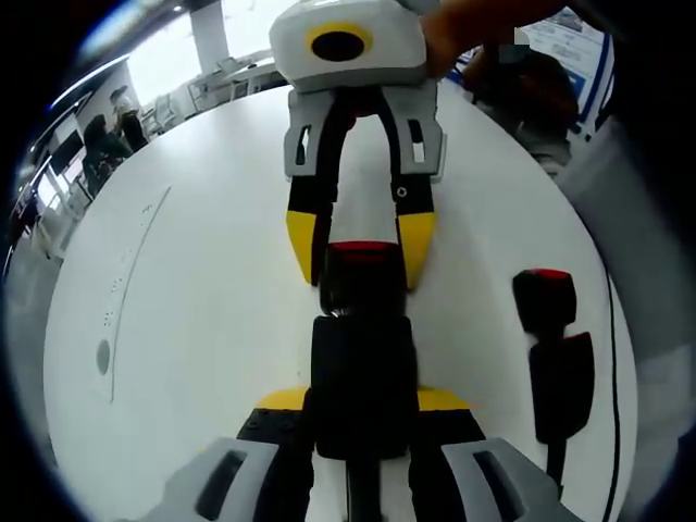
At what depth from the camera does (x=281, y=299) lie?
152mm

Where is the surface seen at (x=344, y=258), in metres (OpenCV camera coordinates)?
(-0.008, -0.012, 0.133)

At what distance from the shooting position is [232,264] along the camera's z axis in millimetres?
166

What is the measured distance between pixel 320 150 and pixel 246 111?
40.9 cm

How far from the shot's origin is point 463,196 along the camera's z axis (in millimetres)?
198

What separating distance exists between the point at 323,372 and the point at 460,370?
8.7 cm

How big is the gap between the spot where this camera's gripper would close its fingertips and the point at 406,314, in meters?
0.053

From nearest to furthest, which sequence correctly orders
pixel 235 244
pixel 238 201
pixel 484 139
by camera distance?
pixel 235 244
pixel 238 201
pixel 484 139

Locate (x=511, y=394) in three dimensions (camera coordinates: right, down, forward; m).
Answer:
(0.103, 0.078, 0.115)

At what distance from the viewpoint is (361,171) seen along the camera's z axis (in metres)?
0.214

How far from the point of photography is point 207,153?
0.873ft

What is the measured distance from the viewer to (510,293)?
15.0 cm

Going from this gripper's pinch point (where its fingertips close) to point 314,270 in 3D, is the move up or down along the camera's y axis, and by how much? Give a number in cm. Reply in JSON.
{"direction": "up", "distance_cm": 6.4}

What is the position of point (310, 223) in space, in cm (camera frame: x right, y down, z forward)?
(-2.9, -3.3, 13.4)

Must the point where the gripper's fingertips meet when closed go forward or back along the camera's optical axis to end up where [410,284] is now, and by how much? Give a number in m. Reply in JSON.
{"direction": "forward", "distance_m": 0.025}

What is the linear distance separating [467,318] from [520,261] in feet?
0.263

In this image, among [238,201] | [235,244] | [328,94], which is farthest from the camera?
[238,201]

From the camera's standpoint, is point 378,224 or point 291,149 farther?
point 378,224

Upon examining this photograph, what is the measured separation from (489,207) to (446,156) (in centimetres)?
8.9

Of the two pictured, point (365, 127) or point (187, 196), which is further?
point (365, 127)

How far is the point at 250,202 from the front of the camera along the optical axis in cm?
19.9

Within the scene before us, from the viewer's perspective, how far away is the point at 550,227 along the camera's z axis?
0.182m

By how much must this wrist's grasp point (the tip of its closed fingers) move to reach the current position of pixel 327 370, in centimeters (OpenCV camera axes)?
(-1.7, -1.8, -1.9)

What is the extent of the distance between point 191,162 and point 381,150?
294mm

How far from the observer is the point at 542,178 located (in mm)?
226

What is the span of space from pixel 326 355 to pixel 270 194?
17.2 cm

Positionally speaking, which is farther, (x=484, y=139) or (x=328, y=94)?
(x=484, y=139)
